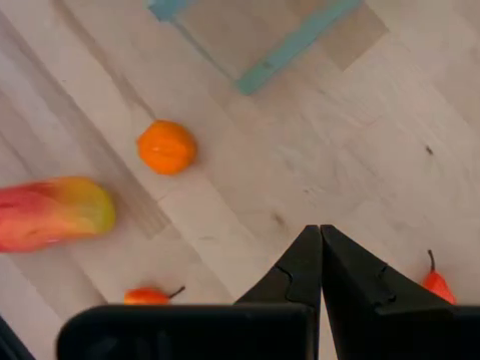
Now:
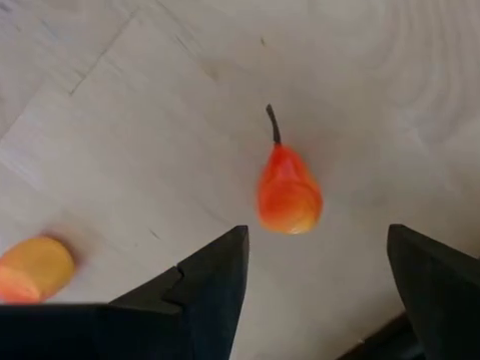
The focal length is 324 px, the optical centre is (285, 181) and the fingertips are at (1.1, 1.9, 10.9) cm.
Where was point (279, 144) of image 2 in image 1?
[433, 270]
